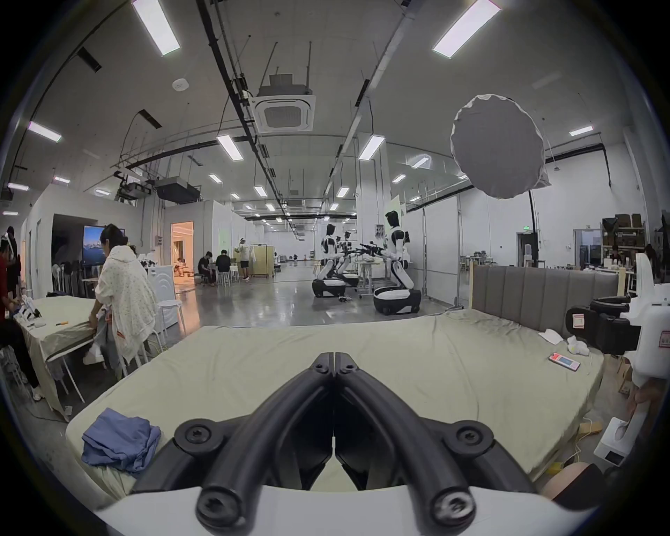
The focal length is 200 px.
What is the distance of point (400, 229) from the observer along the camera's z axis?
275.4 cm

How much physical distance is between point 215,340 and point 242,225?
25.811 ft

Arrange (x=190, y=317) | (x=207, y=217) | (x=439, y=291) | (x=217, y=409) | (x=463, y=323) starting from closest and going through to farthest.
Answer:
1. (x=217, y=409)
2. (x=463, y=323)
3. (x=190, y=317)
4. (x=439, y=291)
5. (x=207, y=217)

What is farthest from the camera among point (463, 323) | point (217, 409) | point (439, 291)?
point (439, 291)

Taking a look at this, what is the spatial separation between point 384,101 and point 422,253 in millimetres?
4412

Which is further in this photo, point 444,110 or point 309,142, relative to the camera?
point 309,142

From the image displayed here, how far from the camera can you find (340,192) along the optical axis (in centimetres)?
784.6

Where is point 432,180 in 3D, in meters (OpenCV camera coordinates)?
(4.878, -4.412, 8.523)

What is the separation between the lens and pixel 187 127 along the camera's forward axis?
3636 millimetres

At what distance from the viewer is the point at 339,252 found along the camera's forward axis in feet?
13.923

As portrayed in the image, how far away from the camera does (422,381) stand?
0.559 metres

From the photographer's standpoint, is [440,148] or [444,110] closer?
[444,110]

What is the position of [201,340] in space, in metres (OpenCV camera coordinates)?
(-0.730, 0.389, 0.876)

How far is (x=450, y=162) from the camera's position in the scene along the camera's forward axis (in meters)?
7.228

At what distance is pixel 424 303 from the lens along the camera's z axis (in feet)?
10.949

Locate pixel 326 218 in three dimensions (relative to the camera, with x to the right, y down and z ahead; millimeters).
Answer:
(-395, -2171, 8336)

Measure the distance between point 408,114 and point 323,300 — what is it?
19.474 feet

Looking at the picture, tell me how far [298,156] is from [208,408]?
846.9 centimetres

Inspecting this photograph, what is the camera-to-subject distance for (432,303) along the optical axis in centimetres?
332.5

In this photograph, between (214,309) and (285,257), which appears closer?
(214,309)

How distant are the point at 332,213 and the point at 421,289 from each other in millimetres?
5868

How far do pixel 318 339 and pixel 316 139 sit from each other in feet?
24.373

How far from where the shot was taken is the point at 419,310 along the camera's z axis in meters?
2.943
